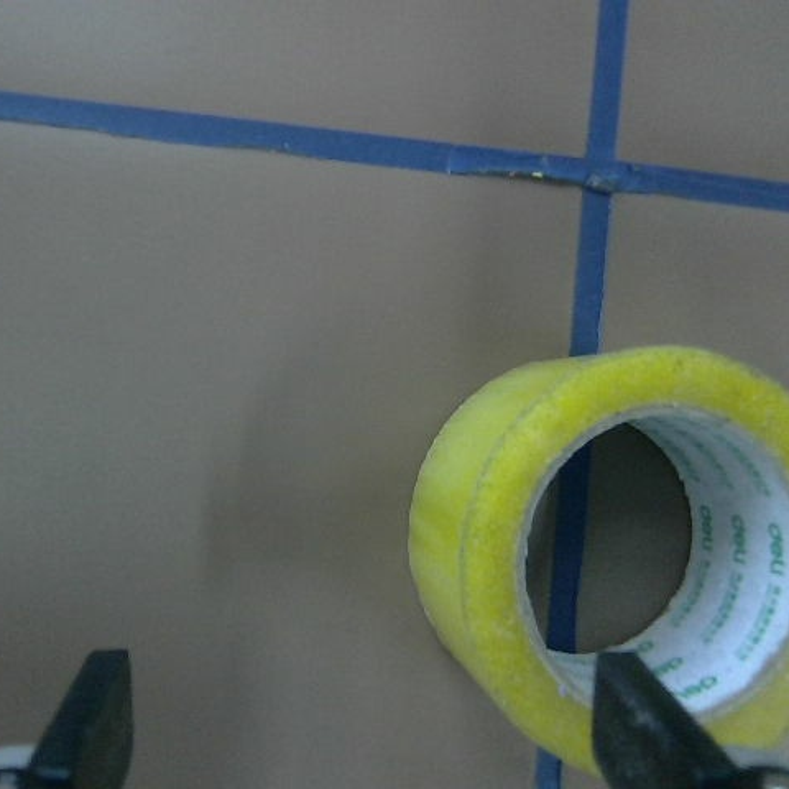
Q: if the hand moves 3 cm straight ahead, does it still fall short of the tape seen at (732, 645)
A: yes
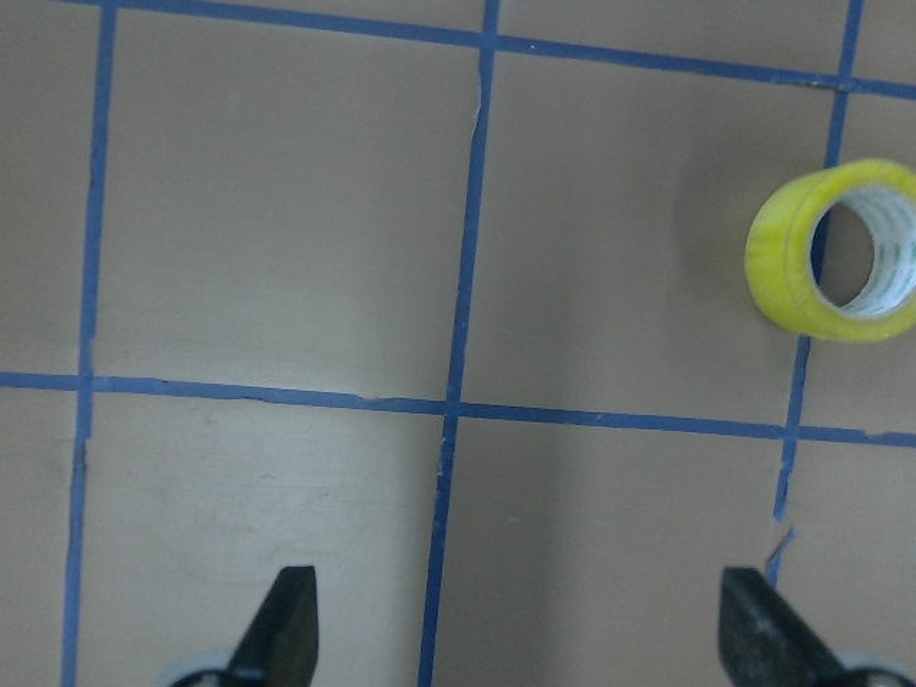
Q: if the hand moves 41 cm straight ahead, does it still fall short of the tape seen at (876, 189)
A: no
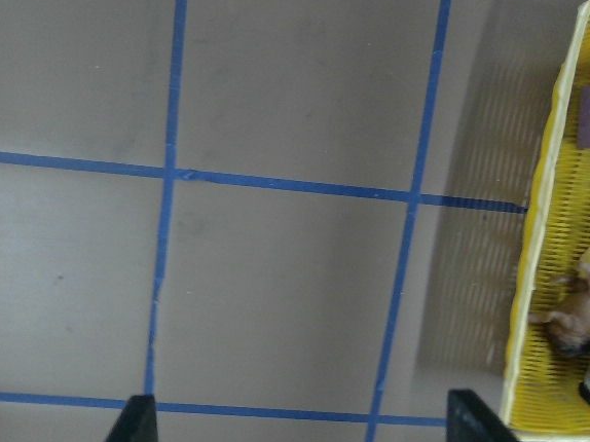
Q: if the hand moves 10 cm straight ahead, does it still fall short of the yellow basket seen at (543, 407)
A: yes
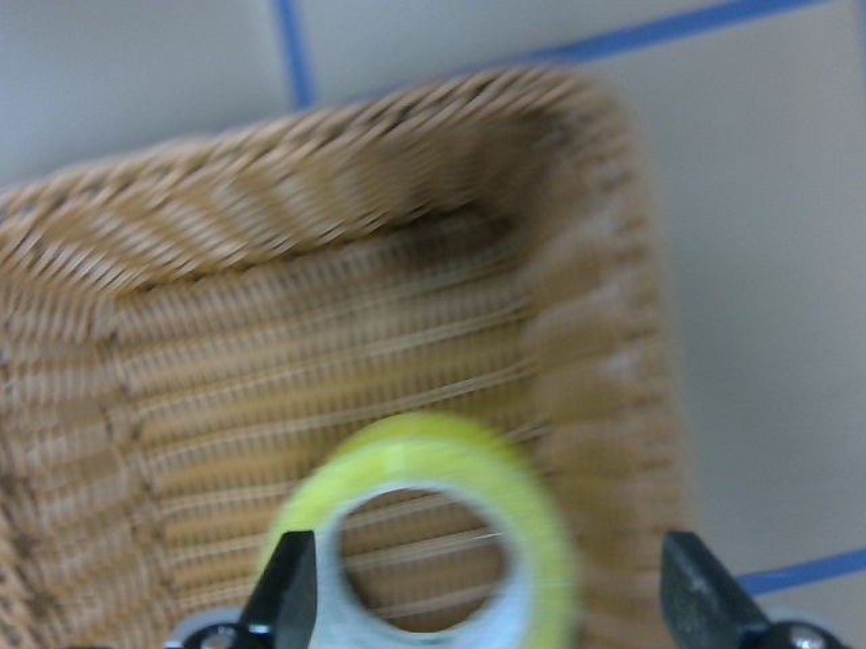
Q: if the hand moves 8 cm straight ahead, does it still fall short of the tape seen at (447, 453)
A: no
